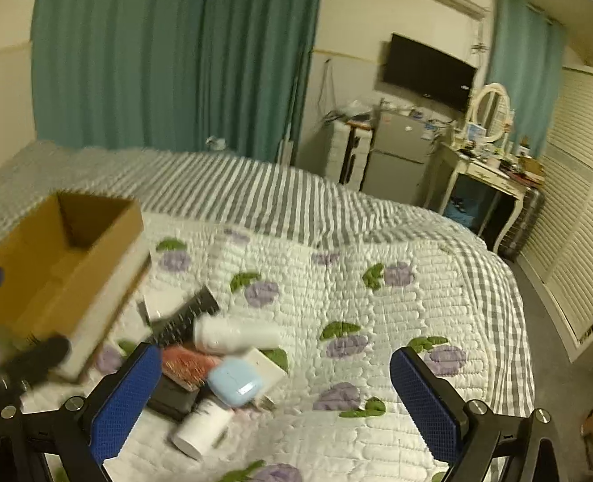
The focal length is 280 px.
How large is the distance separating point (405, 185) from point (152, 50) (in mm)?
2032

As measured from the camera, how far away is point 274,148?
2.381 metres

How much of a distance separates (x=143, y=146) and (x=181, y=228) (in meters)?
1.523

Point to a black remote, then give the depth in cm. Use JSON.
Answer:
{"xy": [183, 319], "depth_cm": 31.7}

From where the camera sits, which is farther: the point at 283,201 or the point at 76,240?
the point at 283,201

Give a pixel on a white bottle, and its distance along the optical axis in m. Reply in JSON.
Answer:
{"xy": [237, 335], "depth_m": 0.303}

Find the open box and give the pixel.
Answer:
[67,270]

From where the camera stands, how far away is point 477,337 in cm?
25.7

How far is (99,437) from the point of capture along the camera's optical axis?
0.046 m

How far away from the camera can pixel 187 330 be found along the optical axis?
12.44 inches

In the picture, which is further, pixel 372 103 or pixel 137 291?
pixel 372 103

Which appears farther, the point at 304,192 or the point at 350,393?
the point at 304,192

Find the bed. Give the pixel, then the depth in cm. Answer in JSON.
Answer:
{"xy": [434, 324], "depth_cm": 29.4}

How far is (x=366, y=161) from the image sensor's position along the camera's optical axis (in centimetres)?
188.2

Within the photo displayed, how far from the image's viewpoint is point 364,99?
1.983m

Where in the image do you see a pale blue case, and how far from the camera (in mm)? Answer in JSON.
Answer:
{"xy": [235, 384], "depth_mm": 242}

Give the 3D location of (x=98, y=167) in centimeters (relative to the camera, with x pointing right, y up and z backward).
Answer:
(-51.0, 20.9, -57.0)

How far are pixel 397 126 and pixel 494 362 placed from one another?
1827 mm

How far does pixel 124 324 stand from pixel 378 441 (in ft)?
1.081

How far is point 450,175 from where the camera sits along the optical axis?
6.108 ft

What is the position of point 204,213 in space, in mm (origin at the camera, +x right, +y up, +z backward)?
(-162, 51, -472)

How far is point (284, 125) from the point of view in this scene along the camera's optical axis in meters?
2.259
